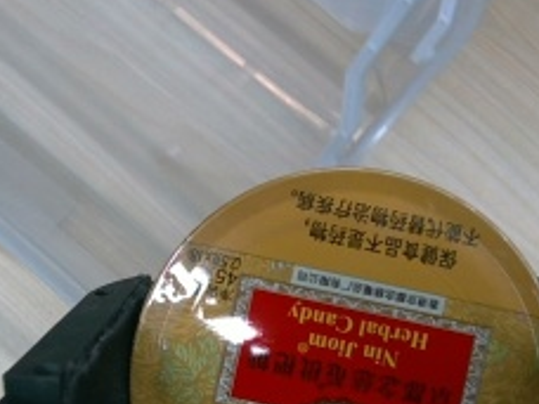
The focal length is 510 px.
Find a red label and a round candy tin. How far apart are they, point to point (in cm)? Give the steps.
Red label: pixel (332, 353), depth ~ 7.3 cm
Round candy tin: pixel (346, 386), depth ~ 7.3 cm
Offset in the image plane ~ 0.5 cm
Depth offset = 7.3 - 7.3 = 0.0 cm
Distance = sqrt(offset in the image plane**2 + depth offset**2) = sqrt(0.5**2 + 0.0**2) = 0.5 cm
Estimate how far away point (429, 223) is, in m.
0.07
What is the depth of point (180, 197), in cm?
26.2
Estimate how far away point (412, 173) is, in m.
0.28
